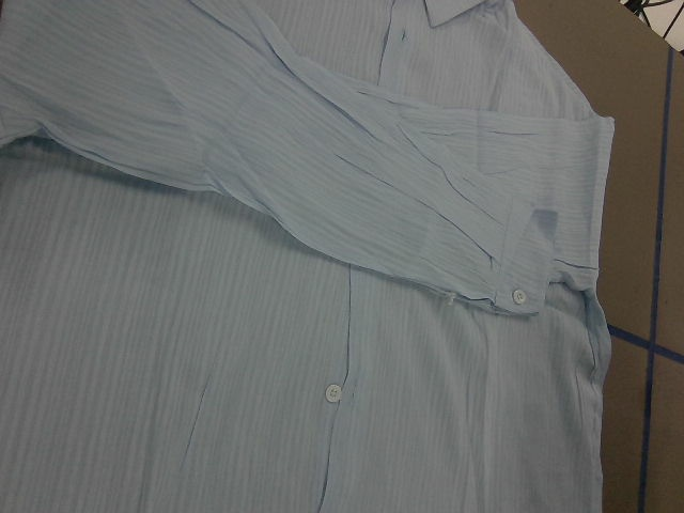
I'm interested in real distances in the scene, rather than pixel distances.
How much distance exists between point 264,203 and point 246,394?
128 millimetres

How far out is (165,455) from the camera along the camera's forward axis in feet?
0.958

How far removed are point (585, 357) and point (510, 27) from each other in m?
0.329

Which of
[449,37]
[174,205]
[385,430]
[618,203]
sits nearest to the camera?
[174,205]

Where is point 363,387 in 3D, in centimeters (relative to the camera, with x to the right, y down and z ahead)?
(1.5, 9.3, 35.9)

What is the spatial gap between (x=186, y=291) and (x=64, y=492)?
12.6 cm

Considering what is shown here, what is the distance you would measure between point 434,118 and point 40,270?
31.8cm

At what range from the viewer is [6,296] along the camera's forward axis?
267mm

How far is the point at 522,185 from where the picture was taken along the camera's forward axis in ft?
1.541

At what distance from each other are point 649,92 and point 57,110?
0.634 m

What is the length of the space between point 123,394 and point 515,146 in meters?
0.392

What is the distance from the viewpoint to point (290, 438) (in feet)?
1.079

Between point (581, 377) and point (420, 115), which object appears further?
point (581, 377)

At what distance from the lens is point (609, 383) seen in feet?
1.610

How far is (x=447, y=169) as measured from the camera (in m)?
0.426

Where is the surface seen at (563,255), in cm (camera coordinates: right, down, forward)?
(21.0, -0.3, 47.1)

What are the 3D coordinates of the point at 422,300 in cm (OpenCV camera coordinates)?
(6.4, 3.3, 39.6)

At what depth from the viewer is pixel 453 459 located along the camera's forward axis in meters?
0.386

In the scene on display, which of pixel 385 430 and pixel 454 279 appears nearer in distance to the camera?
pixel 385 430

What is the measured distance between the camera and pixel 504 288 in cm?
43.3

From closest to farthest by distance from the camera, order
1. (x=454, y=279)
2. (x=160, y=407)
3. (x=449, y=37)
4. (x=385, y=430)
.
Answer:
(x=160, y=407) → (x=385, y=430) → (x=454, y=279) → (x=449, y=37)

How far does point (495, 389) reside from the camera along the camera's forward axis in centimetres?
41.7

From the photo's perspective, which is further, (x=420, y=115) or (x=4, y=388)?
(x=420, y=115)
